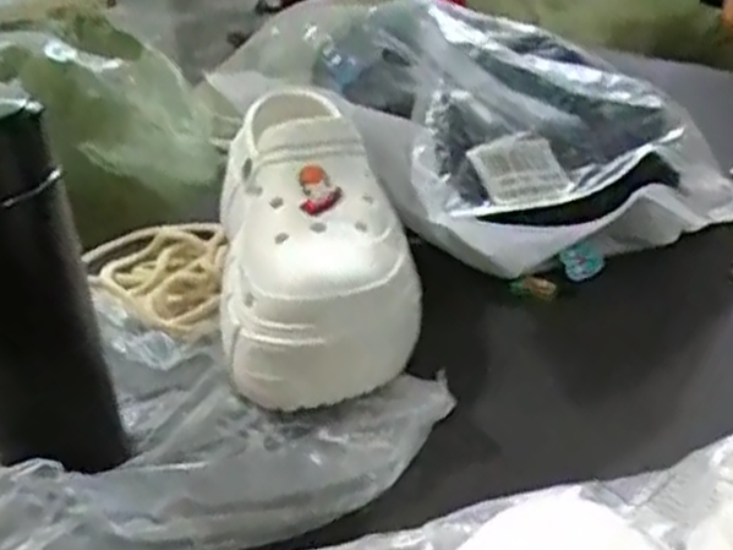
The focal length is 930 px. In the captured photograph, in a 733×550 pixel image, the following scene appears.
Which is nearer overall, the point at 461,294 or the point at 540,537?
the point at 540,537

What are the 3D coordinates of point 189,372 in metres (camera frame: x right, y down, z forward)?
(-0.098, 0.054, 0.516)

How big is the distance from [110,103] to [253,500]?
71.3cm

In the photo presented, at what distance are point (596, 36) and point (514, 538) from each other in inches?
43.54

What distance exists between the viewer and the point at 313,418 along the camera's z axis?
489mm

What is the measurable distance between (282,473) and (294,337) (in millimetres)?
68

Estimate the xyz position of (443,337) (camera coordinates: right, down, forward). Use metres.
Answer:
(0.044, 0.036, 0.529)

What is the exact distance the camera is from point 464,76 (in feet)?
2.020

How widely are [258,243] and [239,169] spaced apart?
0.377 ft

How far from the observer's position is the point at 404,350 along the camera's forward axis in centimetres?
51.5

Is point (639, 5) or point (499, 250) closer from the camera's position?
point (499, 250)

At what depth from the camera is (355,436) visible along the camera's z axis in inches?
18.69

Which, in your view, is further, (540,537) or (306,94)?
(306,94)

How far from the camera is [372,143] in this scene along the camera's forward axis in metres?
0.585

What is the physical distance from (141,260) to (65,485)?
241 millimetres

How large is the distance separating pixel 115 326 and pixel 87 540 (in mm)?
147

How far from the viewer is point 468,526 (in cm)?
32.6

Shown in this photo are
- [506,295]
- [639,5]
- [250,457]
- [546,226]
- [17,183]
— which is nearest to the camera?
[17,183]

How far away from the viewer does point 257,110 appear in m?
0.597

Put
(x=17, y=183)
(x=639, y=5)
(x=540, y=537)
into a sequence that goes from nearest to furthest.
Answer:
(x=540, y=537) < (x=17, y=183) < (x=639, y=5)

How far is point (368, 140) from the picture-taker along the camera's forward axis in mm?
582

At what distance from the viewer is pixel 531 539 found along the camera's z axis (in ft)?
1.008

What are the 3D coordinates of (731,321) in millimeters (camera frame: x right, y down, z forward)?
(219, 28, 550)
